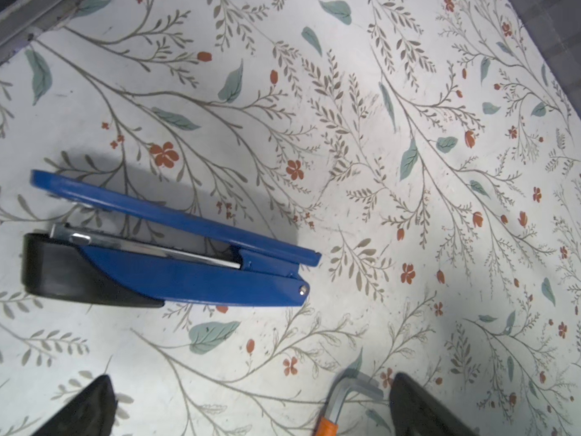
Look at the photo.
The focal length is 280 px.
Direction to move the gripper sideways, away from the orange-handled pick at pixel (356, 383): left.
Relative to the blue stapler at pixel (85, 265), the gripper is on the right.
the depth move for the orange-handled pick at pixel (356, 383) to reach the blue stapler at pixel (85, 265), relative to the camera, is closer
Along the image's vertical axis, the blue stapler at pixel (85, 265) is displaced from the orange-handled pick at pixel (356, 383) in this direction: up.
